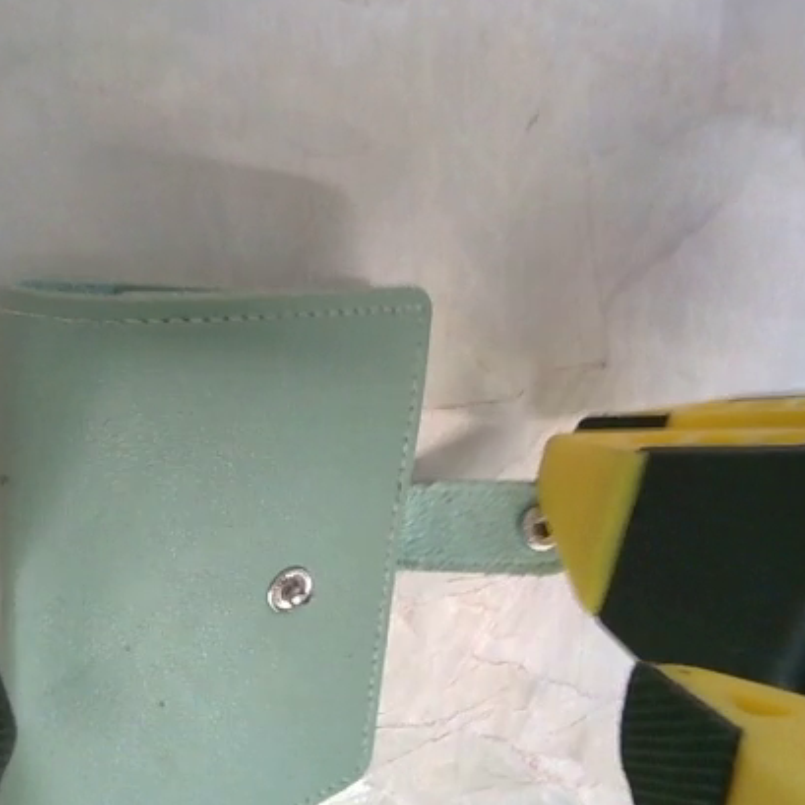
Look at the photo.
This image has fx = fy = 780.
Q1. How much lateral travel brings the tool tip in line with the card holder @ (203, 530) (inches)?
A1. left 0.6 in

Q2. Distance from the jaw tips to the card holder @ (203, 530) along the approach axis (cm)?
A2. 2.9 cm

